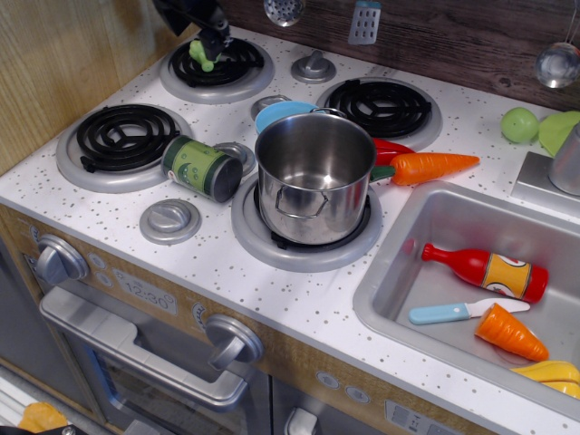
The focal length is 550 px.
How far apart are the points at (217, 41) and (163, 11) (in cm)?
6.4
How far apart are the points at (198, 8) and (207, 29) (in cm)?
1.9
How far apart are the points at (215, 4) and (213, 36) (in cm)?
2.8
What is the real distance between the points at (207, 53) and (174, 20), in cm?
5.4
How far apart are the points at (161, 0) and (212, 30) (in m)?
0.065
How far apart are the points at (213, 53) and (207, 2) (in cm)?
4.9
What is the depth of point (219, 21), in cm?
49.4
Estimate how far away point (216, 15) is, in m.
0.496
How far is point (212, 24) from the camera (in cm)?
49.3
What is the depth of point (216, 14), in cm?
49.6
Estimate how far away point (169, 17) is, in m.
0.544
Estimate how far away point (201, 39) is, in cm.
51.5
